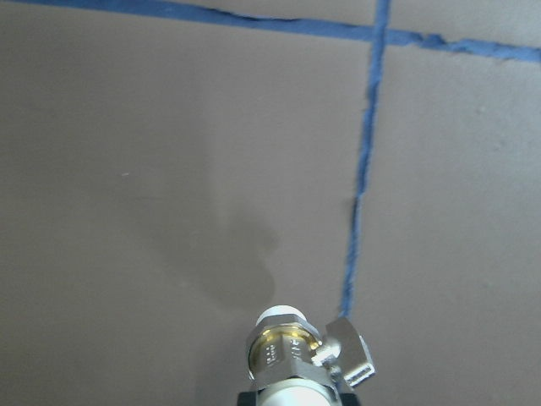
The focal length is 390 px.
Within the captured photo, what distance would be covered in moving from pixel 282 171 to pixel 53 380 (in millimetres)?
203

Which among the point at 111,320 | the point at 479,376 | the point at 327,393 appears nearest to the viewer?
the point at 327,393

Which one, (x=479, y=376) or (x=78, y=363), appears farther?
(x=479, y=376)

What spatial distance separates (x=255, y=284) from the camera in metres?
0.267

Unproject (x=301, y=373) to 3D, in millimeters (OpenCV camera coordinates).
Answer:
(13, 70, 165)

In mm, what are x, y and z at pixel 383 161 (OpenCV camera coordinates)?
(77, -30, 268)

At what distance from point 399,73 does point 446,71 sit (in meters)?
0.034

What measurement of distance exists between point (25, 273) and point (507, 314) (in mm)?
340

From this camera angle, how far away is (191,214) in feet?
0.836

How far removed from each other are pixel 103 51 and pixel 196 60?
0.055 m

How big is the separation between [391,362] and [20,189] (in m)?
0.276

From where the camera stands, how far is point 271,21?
24.7 centimetres

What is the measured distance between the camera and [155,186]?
0.249 meters

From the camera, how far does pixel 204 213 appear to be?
10.08 inches

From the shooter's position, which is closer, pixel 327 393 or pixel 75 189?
pixel 327 393

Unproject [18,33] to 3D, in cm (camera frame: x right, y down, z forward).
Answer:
(-14.7, -10.0, 22.7)

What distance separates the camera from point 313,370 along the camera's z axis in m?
0.169

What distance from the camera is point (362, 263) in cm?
27.5

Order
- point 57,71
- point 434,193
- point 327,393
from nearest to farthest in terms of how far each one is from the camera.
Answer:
point 327,393 < point 57,71 < point 434,193

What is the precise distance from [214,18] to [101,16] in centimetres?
6.7

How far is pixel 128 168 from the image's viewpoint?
0.246 metres

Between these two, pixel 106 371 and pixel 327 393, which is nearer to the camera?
pixel 327 393

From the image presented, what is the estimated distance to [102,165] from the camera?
0.243 m
